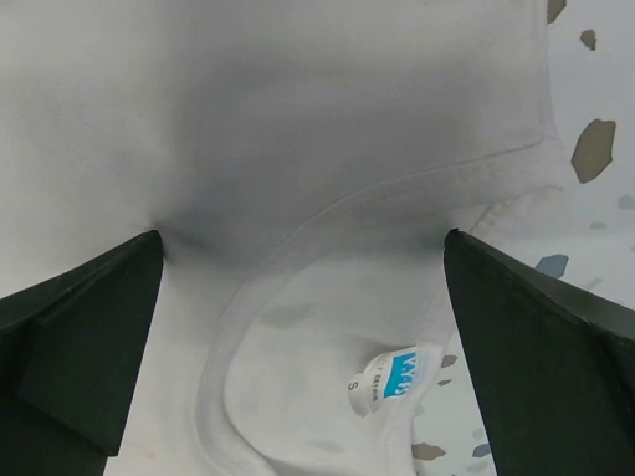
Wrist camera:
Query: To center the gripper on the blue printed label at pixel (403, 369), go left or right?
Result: Right.
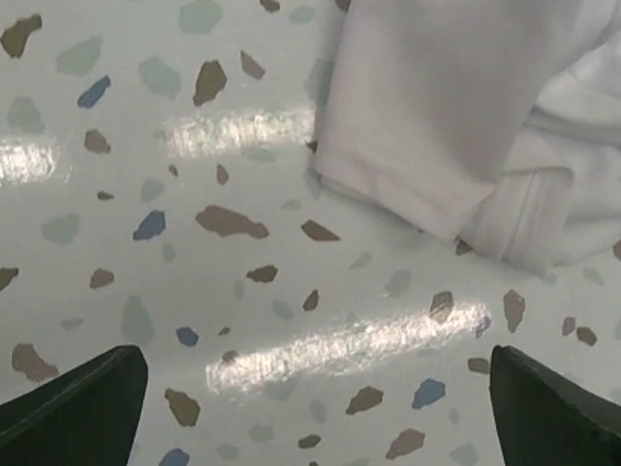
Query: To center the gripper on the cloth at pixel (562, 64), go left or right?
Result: Right.
